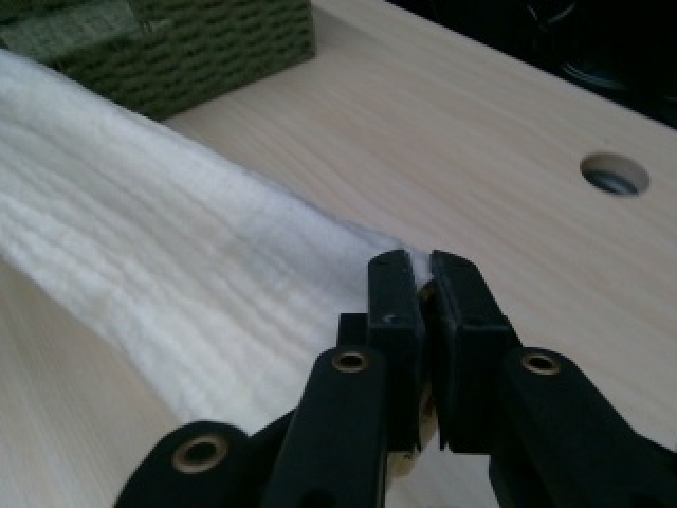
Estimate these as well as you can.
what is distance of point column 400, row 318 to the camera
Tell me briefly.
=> I'd say 8 centimeters.
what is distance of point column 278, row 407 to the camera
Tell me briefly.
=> I'd say 11 centimeters.
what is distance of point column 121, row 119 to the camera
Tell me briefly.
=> I'd say 14 centimeters.
